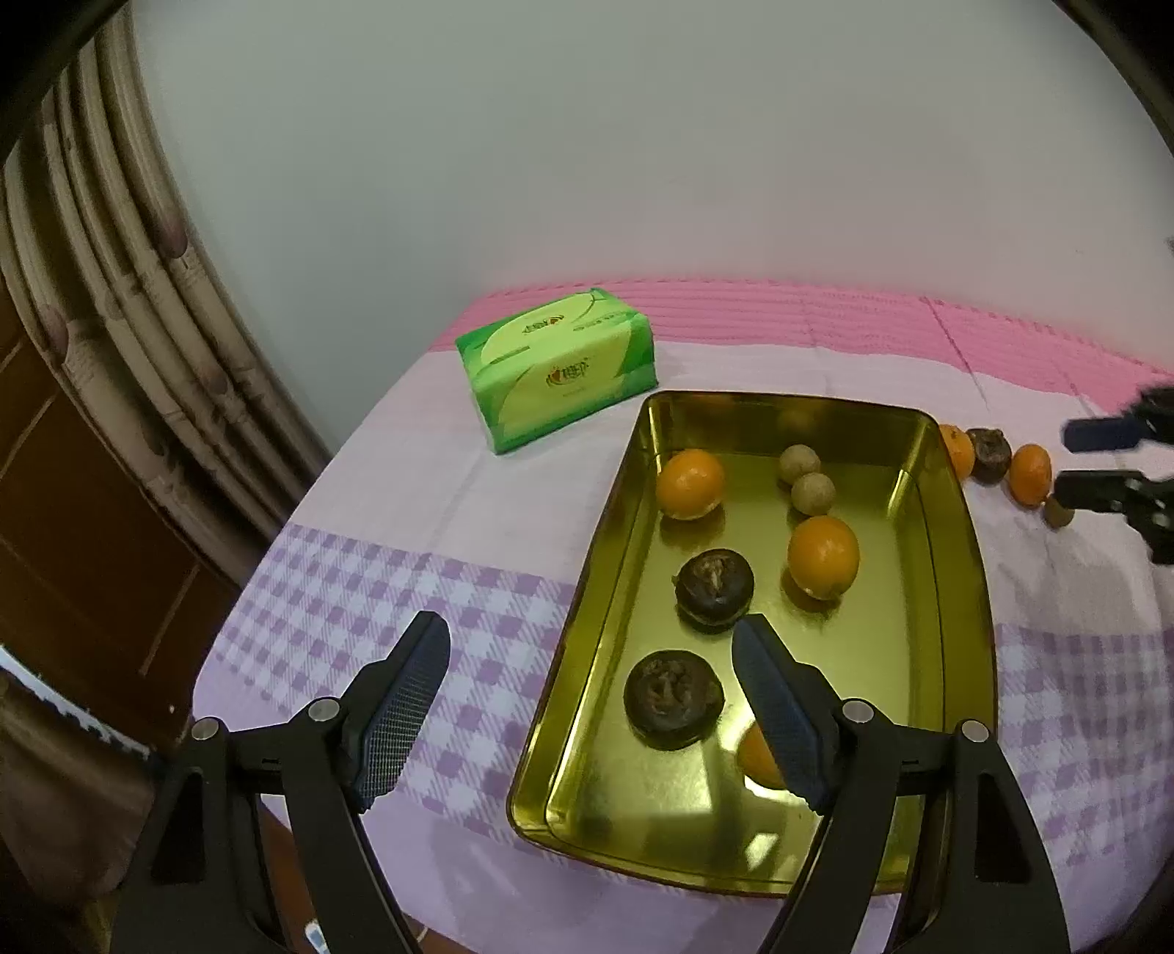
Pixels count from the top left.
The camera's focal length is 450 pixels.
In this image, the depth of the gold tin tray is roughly 17cm.
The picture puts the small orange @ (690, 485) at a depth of 23cm.
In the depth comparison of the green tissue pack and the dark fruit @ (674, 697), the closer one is the dark fruit.
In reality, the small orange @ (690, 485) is 4cm wide.
